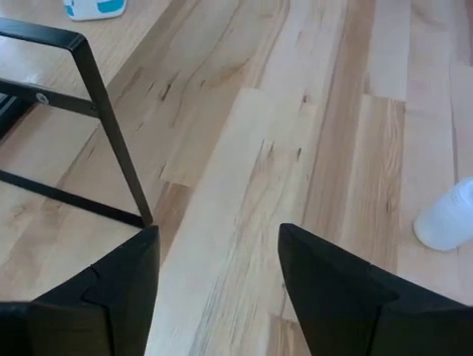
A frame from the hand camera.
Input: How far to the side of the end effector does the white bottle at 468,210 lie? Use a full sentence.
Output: Lining my fingers up with the white bottle at 468,210 takes a sideways move of 17.9 centimeters right.
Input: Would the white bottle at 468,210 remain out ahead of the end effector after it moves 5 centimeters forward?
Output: yes
